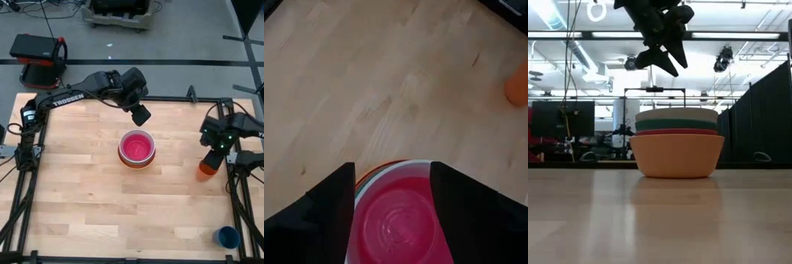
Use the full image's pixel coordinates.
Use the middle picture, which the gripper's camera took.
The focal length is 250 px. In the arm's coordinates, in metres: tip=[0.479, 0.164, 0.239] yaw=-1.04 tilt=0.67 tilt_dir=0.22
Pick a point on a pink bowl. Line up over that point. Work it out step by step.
Pink bowl: pixel (395, 218)
Spot straight below the gripper: (336, 191)
Offset right in the picture ≈ 0.063 m
Offset up in the picture ≈ -0.030 m
Picture right, in the arm's axes = (cos(yaw), sin(yaw)) = (cos(-1.04), sin(-1.04)) = (0.506, -0.862)
Picture up, in the arm's axes = (-sin(yaw), cos(yaw)) = (0.862, 0.506)
Move = offset right × picture right + offset up × picture up = 0.063 × (0.506, -0.862) + (-0.030) × (0.862, 0.506) = (0.006, -0.069) m
New position = tip + move = (0.479, 0.164) + (0.006, -0.069) = (0.485, 0.095) m
Distance to move = √(0.006² + (-0.069)²) = 0.069 m
Lined up before moving (within 0.02 m)? 0.069 ≥ 0.02, so no
